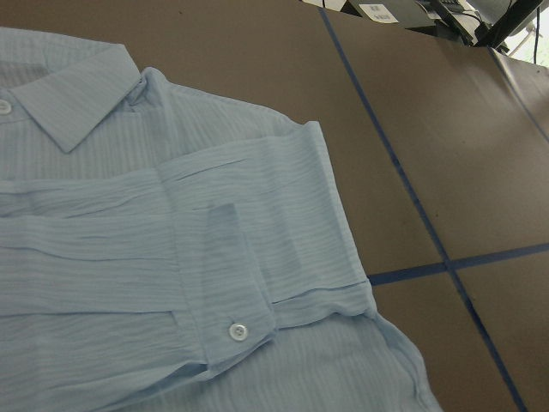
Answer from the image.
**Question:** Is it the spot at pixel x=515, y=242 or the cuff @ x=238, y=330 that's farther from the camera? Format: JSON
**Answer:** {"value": "spot at pixel x=515, y=242"}

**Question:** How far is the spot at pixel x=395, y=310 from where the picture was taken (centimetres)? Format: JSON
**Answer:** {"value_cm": 33.4}

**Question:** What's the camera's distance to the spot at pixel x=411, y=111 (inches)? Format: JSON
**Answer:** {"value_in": 19.5}

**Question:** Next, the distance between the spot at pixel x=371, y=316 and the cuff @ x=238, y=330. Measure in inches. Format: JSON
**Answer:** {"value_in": 4.4}

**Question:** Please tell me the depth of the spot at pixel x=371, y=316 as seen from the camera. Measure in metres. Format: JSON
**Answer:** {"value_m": 0.320}

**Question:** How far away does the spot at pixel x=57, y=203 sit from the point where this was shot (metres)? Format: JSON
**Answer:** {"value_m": 0.273}

